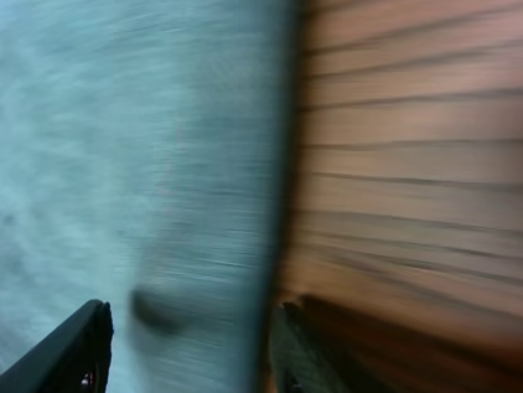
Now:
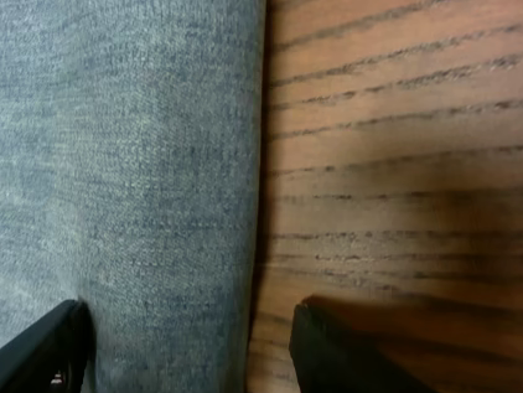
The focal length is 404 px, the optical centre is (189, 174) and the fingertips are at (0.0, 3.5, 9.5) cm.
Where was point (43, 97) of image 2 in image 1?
[97, 60]
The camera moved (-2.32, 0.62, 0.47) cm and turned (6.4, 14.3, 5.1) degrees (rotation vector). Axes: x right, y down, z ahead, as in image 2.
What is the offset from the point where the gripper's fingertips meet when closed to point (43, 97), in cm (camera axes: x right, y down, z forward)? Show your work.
In image 1: (97, 60)
Lens distortion: small
With the camera's turn undone = (97, 60) rotated by (-6.4, -14.3, -5.1) degrees = (-23, 113)
Parallax in x = -23 - 43 = -66 px
Pixels from centre = -23 - 189 = -212 px
Depth = (focal length · move right - pixels from centre · move ahead) / parallax = (404 · (-2.32) - (-212) · 0.47) / (-66) = (-937.28 - (-99.64)) / (-66) = -837.64 / (-66) = 12.7 cm
Right of the camera = (x - centre x) · depth / focal length = (43 - 189) · 12.7 / 404 = -4.6 cm
Down from the camera = (y - centre y) · depth / focal length = (97 - 174) · 12.7 / 404 = -2.4 cm
Offset = (right, down, depth) - fingertips = (-4.6, -2.4, 12.7) - (0.0, 3.5, 9.5) = (-4.6, -5.9, 3.2) cm
Would closing now pinch that exact spot? no
